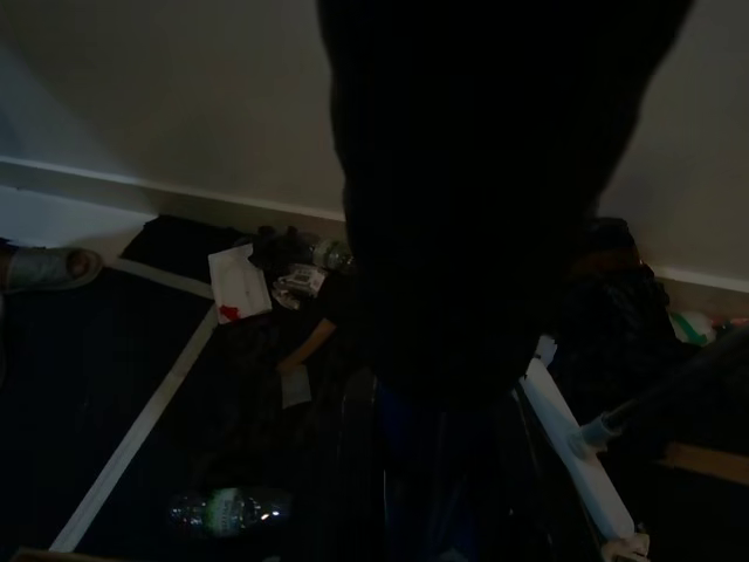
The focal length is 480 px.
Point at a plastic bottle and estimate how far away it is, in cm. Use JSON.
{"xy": [227, 512], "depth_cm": 62.9}
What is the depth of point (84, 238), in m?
1.065
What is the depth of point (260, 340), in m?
0.812
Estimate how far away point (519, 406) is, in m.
0.074
